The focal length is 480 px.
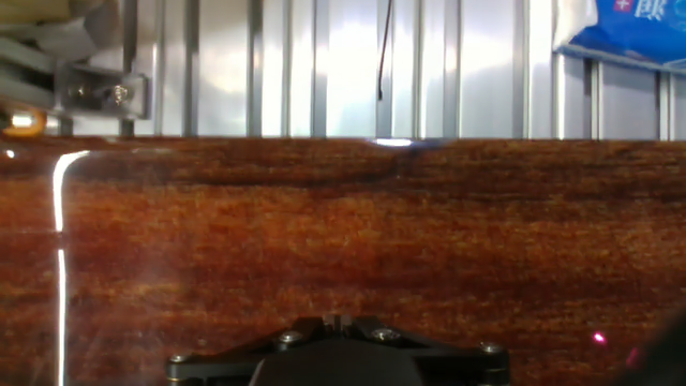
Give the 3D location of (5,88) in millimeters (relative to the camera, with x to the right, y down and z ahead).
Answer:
(-163, -48, 232)

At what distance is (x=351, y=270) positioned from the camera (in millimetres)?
288

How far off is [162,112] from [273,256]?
0.11 meters

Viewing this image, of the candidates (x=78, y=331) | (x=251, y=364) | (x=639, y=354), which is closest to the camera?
(x=251, y=364)

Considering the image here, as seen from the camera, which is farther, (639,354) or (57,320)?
(57,320)

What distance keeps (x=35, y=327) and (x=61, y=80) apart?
152mm

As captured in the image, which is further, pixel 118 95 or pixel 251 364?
pixel 118 95

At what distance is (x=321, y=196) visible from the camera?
29.0 cm

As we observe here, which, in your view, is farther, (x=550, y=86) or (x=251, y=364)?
(x=550, y=86)

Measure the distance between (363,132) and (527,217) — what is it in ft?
0.35

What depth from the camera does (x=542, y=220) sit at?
0.28 meters

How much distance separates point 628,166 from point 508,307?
4.16 inches

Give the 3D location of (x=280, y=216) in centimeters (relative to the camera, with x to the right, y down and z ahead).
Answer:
(-4.0, 1.7, 29.2)

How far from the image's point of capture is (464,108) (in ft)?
0.95

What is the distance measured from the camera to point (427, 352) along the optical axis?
120 millimetres

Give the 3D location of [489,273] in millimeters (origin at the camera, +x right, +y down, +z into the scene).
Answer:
(83, 50, 283)

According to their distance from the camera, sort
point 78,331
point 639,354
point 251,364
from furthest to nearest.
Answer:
point 78,331 > point 639,354 > point 251,364

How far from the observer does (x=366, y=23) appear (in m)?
0.29

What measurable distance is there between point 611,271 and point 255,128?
0.737ft

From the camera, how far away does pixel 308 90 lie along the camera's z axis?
297mm

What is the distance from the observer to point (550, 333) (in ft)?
0.92

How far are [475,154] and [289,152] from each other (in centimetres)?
11.0

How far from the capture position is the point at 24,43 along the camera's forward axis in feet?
0.93
